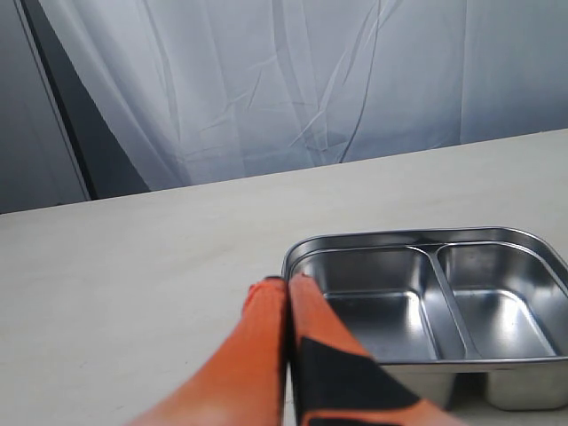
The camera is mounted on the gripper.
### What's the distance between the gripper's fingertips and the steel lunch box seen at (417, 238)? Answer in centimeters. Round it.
31 centimeters

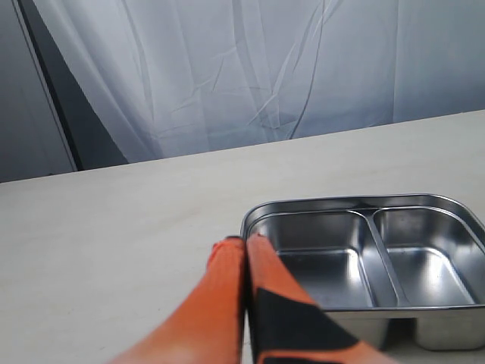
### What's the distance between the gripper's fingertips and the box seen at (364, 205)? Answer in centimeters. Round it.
31 centimeters

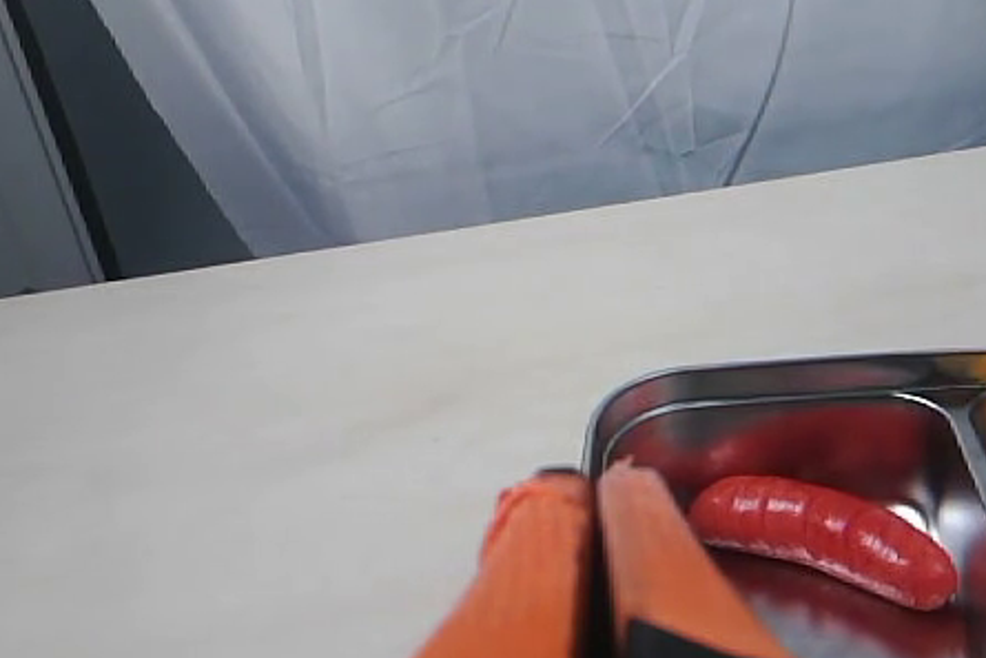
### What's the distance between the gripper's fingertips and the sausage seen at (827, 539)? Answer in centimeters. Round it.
28 centimeters

